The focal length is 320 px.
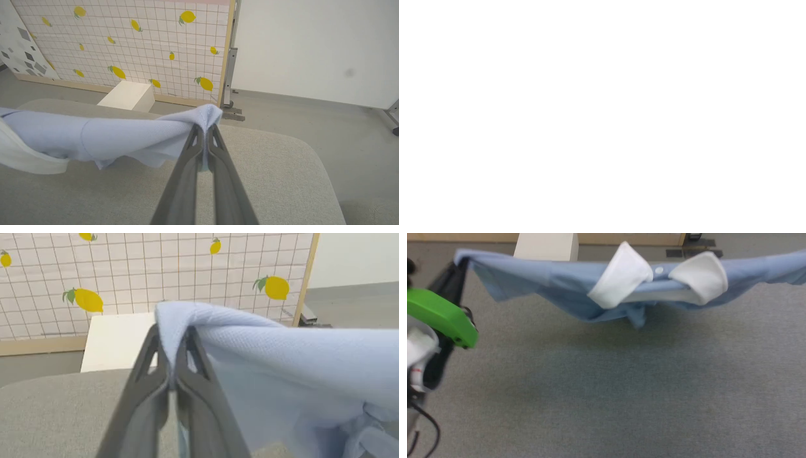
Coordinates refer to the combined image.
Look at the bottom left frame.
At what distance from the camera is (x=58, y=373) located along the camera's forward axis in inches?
38.95

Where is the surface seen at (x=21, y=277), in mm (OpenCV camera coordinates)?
(-510, -193, 846)

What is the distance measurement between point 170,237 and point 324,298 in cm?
75.1

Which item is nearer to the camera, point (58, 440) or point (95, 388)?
point (58, 440)

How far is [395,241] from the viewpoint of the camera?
120.2 centimetres

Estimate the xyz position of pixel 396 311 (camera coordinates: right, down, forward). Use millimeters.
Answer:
(757, -136, 1306)

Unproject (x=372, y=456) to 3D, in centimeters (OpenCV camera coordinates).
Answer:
(20.2, 12.9, 41.5)

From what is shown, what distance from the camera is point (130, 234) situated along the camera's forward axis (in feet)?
2.707

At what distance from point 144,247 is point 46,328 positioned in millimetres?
423

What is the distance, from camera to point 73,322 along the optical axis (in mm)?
979

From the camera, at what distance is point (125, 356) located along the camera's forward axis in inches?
33.47

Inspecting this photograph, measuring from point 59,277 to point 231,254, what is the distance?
1.658 feet

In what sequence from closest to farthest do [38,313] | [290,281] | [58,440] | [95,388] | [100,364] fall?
[58,440], [95,388], [100,364], [38,313], [290,281]

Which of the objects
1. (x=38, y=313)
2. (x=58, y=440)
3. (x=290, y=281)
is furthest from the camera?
(x=290, y=281)

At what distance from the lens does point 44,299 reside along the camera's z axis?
0.908 metres

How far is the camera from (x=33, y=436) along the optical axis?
419 millimetres

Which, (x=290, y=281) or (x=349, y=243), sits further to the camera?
(x=349, y=243)

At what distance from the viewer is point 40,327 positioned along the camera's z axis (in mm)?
971

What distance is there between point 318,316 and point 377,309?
24.7 cm

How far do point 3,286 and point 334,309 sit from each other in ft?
3.868

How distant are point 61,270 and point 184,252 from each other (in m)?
0.355

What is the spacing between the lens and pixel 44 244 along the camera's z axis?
2.609 feet
